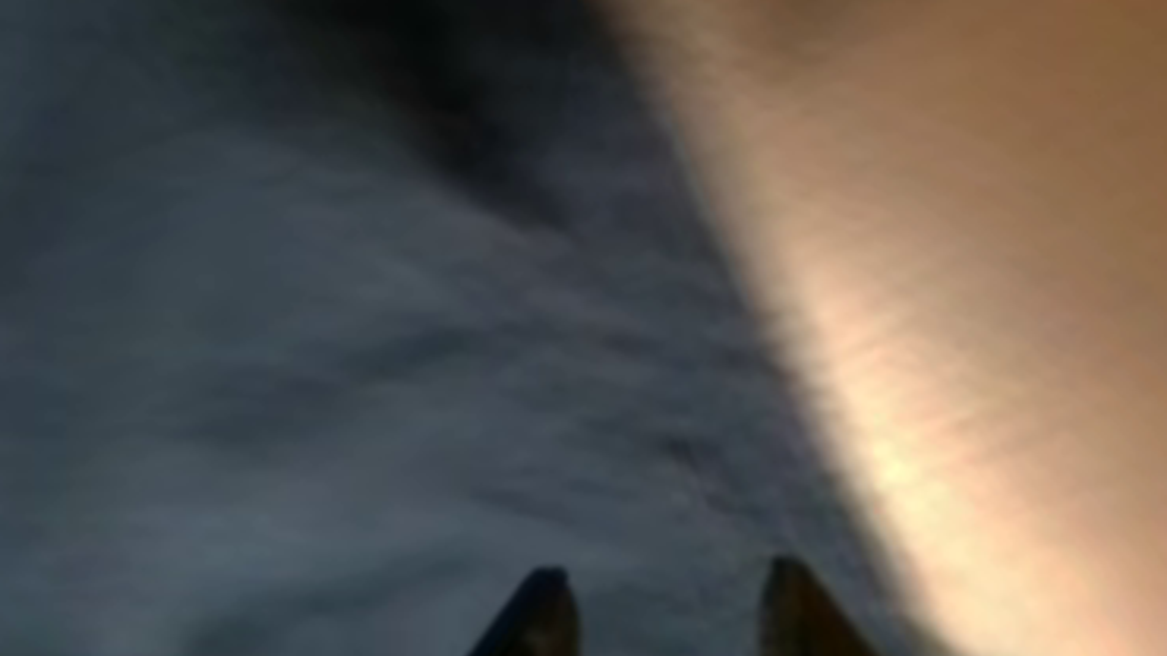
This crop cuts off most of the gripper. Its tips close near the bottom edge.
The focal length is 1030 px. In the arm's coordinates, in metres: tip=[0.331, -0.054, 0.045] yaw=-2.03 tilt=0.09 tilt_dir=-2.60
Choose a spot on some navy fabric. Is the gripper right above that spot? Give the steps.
Navy fabric: at (212, 335)
Spot straight below the gripper: (633, 334)
Offset right in the picture ≈ -0.058 m
Offset up in the picture ≈ 0.002 m
Picture right, in the arm's axes = (cos(yaw), sin(yaw)) = (cos(-2.03), sin(-2.03)) = (-0.443, -0.896)
Picture up, in the arm's axes = (-sin(yaw), cos(yaw)) = (0.896, -0.443)
Move = offset right × picture right + offset up × picture up = -0.058 × (-0.443, -0.896) + 0.002 × (0.896, -0.443) = (0.027, 0.051) m
Target = tip + move = (0.331, -0.054) + (0.027, 0.051) = (0.358, -0.003) m
Distance to move = √(0.027² + 0.051²) = 0.058 m
Lined up (within 0.02 m)? 0.058 ≥ 0.02, so no
